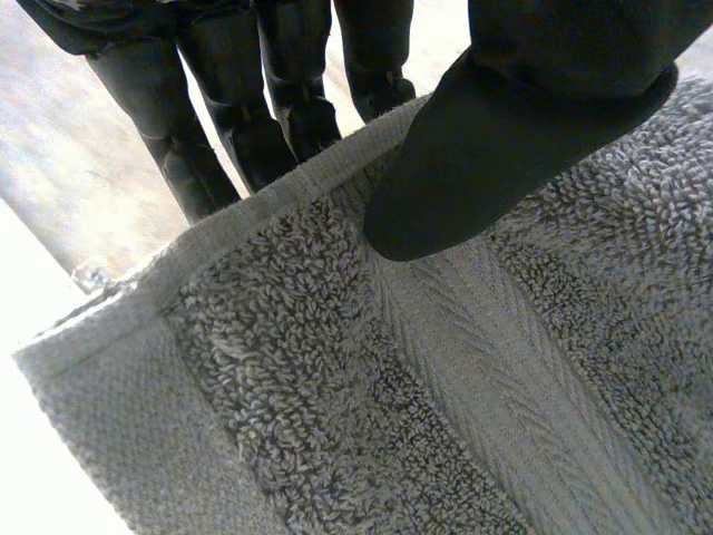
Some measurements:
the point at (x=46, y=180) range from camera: 73.0 centimetres
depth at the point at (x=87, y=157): 74.9 centimetres
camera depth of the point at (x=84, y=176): 74.0 centimetres
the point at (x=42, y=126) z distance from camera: 75.1 centimetres
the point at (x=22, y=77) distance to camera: 77.0 centimetres
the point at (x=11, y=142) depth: 74.1 centimetres
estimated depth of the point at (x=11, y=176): 72.6 centimetres
